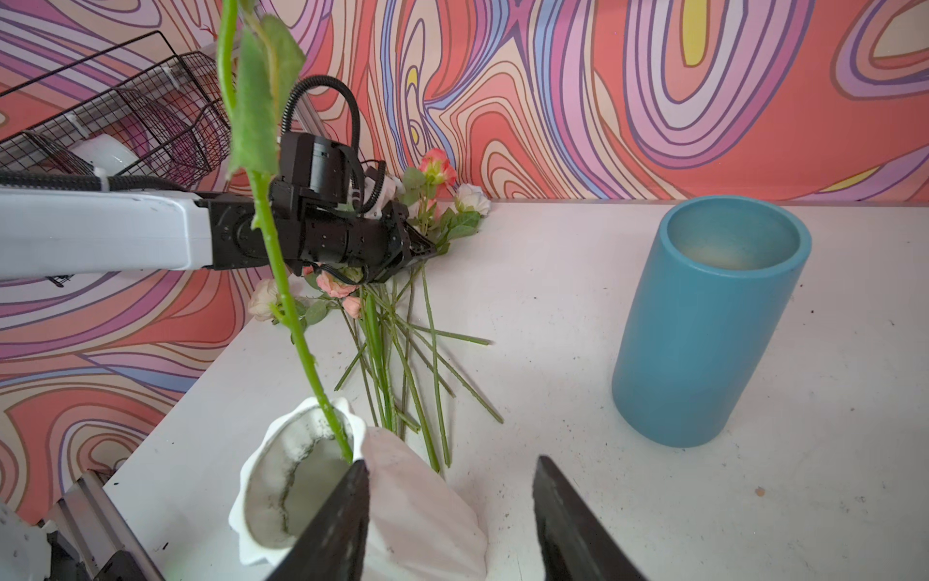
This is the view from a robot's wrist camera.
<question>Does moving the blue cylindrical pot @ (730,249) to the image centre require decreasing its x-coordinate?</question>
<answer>yes</answer>
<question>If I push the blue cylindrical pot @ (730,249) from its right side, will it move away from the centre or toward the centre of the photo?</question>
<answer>toward the centre</answer>
